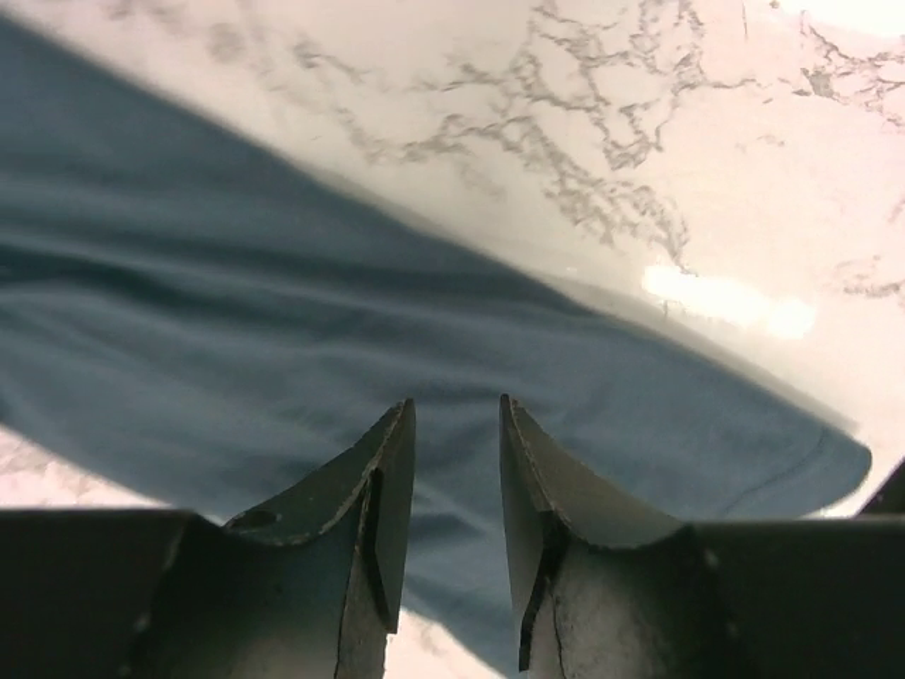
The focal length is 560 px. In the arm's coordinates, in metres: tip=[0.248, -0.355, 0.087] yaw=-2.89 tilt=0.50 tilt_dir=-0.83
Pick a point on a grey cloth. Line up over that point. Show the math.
Grey cloth: at (215, 318)
Going straight down, the gripper lands at: (504, 309)
Offset right in the picture ≈ -0.127 m
Offset up in the picture ≈ -0.014 m
Picture right, in the arm's axes = (cos(yaw), sin(yaw)) = (cos(-2.89), sin(-2.89)) = (-0.969, -0.249)
Picture up, in the arm's axes = (-sin(yaw), cos(yaw)) = (0.249, -0.969)
Move = offset right × picture right + offset up × picture up = -0.127 × (-0.969, -0.249) + (-0.014) × (0.249, -0.969) = (0.120, 0.045) m
Goal = tip + move = (0.248, -0.355) + (0.120, 0.045) = (0.368, -0.310) m
Length of the move = √(0.120² + 0.045²) = 0.128 m
Lined up before the move (within 0.02 m)? 0.128 ≥ 0.02, so no
